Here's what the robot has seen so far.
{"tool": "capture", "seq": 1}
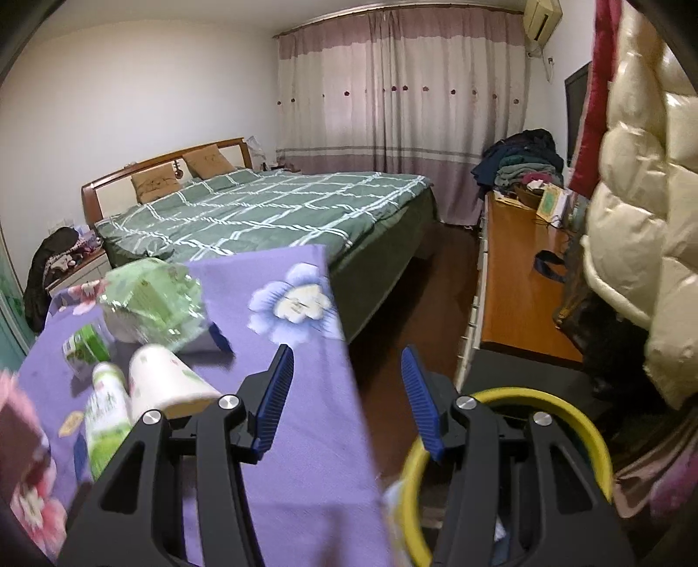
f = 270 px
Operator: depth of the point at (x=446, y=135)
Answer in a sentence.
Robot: Measured from the camera, the point at (x=446, y=135) is 2.23 metres away.
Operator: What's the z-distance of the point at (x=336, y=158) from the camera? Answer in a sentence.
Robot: The estimated depth of the point at (x=336, y=158) from the camera is 2.89 metres.
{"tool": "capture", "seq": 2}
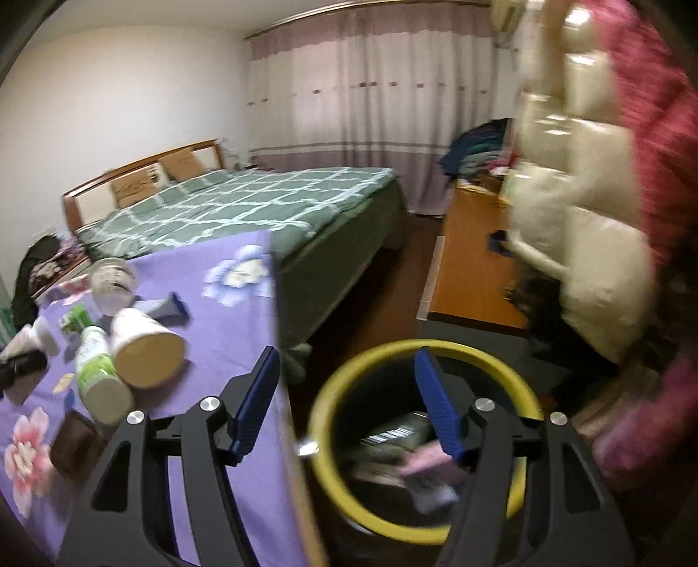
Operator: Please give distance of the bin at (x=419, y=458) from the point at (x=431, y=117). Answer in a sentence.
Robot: The real-world distance between the bin at (x=419, y=458) and the point at (x=431, y=117) is approximately 2.81 metres.
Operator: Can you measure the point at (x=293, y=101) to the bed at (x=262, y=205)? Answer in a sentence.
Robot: The distance of the point at (x=293, y=101) from the bed at (x=262, y=205) is about 2.20 metres.
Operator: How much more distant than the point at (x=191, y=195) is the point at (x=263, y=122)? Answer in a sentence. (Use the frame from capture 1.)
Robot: Subtracting the depth of the point at (x=191, y=195) from that of the point at (x=263, y=122) gives 0.95 metres.
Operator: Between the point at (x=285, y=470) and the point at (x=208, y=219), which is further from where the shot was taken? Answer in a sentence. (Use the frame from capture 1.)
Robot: Of the point at (x=208, y=219) and the point at (x=285, y=470), the camera is farther from the point at (x=208, y=219).
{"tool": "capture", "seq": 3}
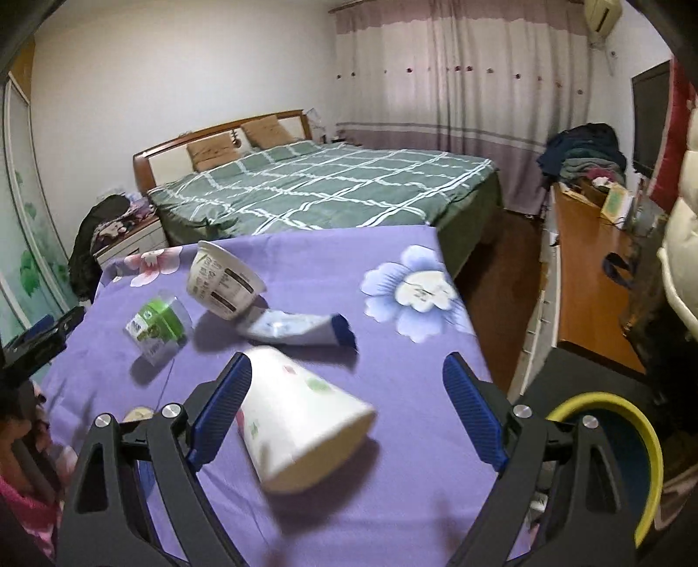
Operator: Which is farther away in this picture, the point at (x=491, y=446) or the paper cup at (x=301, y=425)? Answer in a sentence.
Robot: Between the paper cup at (x=301, y=425) and the point at (x=491, y=446), the one that lies farther from the camera is the paper cup at (x=301, y=425).
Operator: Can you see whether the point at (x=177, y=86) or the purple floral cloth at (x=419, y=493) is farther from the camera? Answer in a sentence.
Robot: As for the point at (x=177, y=86) and the purple floral cloth at (x=419, y=493), the farther away is the point at (x=177, y=86).
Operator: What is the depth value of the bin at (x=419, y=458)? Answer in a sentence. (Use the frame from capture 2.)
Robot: The distance between the lens and the bin at (x=419, y=458) is 0.27 metres.
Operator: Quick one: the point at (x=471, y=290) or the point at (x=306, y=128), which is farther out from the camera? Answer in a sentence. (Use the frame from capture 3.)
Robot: Ranking the point at (x=306, y=128) and the point at (x=471, y=290) by depth, the farther comes out as the point at (x=306, y=128).
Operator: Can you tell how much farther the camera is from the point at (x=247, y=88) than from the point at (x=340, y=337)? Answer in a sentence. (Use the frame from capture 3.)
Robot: Relative to the point at (x=340, y=337), the point at (x=247, y=88) is further back by 1.77 metres.
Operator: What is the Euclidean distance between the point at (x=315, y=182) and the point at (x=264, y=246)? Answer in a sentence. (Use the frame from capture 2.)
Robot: The distance separating the point at (x=315, y=182) and the point at (x=264, y=246) is roughly 1.41 metres.
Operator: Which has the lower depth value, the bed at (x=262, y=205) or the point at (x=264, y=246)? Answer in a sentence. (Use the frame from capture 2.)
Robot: Weighing the bed at (x=262, y=205) against the point at (x=264, y=246) for camera distance, the nearer is the point at (x=264, y=246).
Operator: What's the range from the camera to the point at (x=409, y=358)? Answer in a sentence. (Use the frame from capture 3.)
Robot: The camera sees the point at (x=409, y=358) at a depth of 0.22 metres.
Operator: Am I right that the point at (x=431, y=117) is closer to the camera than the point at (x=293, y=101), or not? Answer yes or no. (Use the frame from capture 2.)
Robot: Yes
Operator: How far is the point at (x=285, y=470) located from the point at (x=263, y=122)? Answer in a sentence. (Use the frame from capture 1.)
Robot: The segment joining the point at (x=285, y=470) and the point at (x=263, y=122) has a length of 3.56 metres.
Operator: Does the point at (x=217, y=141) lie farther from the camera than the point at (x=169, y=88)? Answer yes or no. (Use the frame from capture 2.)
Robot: Yes
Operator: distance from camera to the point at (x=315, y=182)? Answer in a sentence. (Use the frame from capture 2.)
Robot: The point at (x=315, y=182) has a depth from the camera of 1.68 metres.
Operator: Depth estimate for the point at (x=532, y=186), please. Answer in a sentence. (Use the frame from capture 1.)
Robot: As far as I can tell, the point at (x=532, y=186) is 1.31 metres from the camera.
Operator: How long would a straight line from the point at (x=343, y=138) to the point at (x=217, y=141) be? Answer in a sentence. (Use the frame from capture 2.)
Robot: The real-world distance between the point at (x=343, y=138) and the point at (x=217, y=141) is approximately 1.49 metres.
